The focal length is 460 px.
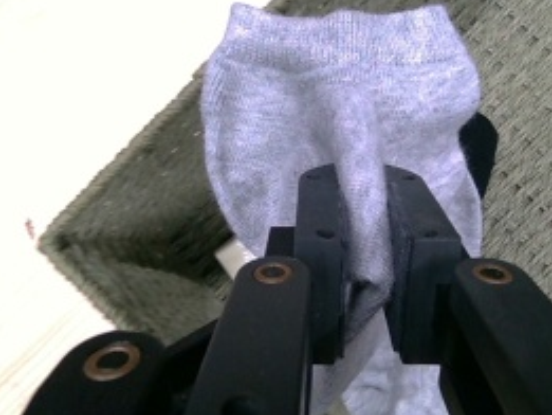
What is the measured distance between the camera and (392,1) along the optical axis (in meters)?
0.274

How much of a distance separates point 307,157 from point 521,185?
19.8cm

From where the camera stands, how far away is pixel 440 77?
0.403ft

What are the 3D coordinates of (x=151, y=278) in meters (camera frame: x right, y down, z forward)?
(-0.061, 0.035, 0.238)

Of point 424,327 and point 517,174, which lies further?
point 517,174

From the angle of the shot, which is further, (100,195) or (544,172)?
(544,172)

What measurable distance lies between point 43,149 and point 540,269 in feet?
1.100

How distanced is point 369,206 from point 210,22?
25.7 centimetres

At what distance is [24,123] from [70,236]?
0.550 feet

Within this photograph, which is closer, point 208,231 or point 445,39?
point 445,39

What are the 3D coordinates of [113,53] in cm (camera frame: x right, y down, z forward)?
(-10.9, -10.4, 32.4)

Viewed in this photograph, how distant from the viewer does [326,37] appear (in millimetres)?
121

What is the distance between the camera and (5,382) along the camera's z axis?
1.074 feet

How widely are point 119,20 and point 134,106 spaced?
2.41 inches

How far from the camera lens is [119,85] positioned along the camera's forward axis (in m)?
0.322

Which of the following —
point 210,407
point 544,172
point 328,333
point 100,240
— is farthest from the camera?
point 544,172

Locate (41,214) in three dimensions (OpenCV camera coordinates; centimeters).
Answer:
(-15.7, 0.5, 32.8)

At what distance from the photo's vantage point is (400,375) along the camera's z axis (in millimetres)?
225

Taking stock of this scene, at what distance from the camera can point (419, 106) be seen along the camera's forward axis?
0.122 meters

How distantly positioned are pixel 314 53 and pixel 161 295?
15.3cm

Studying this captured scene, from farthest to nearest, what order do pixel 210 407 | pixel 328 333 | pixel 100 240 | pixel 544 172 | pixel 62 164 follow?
pixel 62 164
pixel 544 172
pixel 100 240
pixel 328 333
pixel 210 407

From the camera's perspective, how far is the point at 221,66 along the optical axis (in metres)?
0.131

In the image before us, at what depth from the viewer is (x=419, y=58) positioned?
123 mm
